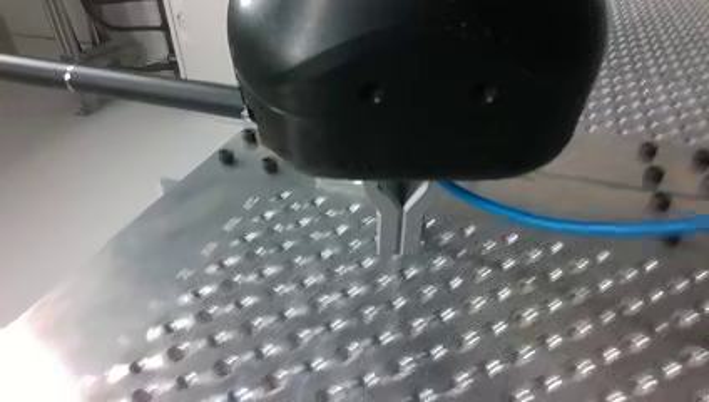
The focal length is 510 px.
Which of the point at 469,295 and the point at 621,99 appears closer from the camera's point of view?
the point at 469,295

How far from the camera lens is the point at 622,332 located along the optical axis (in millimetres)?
198

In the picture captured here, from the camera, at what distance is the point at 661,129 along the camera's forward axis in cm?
33.9

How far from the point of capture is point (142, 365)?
7.41 inches

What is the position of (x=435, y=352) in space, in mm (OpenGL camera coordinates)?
(28, -51, -191)

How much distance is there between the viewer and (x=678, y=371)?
18.3cm

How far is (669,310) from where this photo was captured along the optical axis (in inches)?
8.16

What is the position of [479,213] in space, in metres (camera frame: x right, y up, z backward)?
(0.062, 0.002, -0.264)

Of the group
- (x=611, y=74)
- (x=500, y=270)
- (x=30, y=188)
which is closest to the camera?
(x=500, y=270)

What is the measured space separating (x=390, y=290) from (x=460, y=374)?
49 millimetres

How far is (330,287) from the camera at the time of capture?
22.1 centimetres

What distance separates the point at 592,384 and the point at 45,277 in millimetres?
1391

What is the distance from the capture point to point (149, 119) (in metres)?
1.92

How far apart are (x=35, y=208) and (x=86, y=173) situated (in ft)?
0.64

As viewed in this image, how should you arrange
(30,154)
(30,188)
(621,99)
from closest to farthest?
(621,99) < (30,188) < (30,154)

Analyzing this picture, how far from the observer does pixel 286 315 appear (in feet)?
0.68

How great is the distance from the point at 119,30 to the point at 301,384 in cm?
217.1

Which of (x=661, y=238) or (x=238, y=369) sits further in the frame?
(x=661, y=238)

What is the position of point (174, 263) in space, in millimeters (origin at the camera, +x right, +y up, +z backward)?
(-86, -22, -235)

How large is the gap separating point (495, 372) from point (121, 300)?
15.5 centimetres

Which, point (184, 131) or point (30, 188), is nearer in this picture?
point (30, 188)

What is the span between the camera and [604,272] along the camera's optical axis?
0.23 m

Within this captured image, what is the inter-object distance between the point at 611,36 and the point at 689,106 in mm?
168
